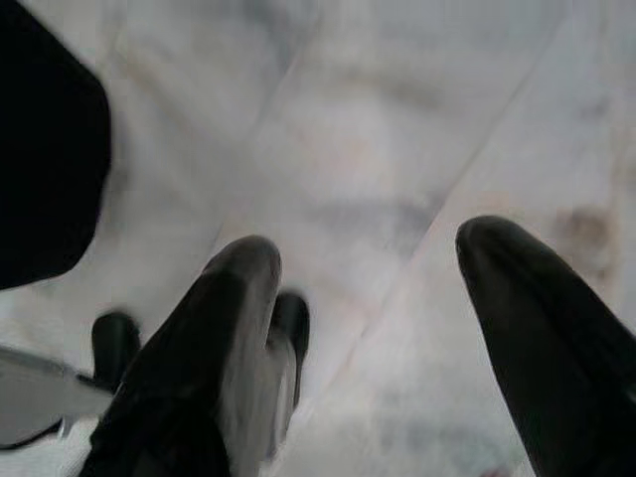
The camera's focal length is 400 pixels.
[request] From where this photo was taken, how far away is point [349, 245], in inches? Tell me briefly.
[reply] From the lens, point [349, 245] is about 25.1 inches away.
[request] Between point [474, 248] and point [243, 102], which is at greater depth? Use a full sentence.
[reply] In terms of distance to the camera, between point [474, 248] and point [243, 102] the larger belongs to point [243, 102].
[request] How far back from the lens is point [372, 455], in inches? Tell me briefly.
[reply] Point [372, 455] sits 24.8 inches from the camera.
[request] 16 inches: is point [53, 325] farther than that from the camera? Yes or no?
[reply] Yes.
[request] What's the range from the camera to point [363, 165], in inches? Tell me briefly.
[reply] The z-distance from the camera to point [363, 165] is 25.2 inches.
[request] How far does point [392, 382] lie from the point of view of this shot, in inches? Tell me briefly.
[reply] The depth of point [392, 382] is 24.7 inches.
